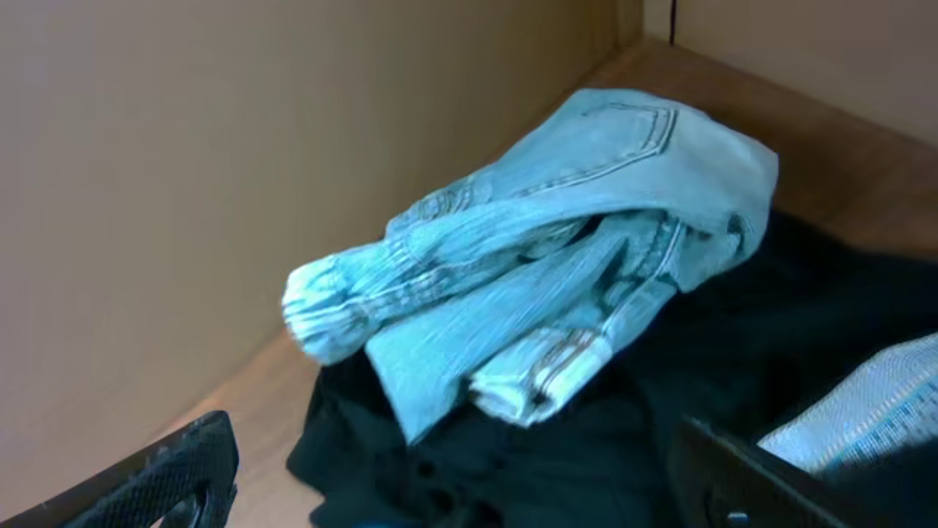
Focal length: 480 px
sideways offset of the blue garment at pixel 506,283 from fingertips:
2 cm right
lateral correction for the fabric at pixel 874,418:
right
end effector to the blue garment at pixel 506,283 axial:
13 cm
the dark cloth at pixel 751,345 distance (gripper tips):
20 cm
